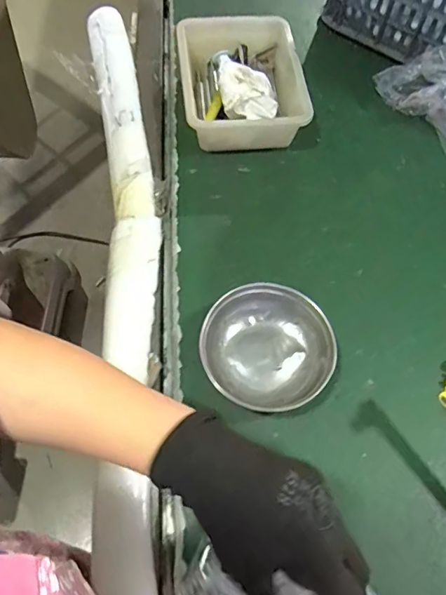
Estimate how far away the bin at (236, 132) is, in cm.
72.9
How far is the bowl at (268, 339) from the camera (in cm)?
54.5
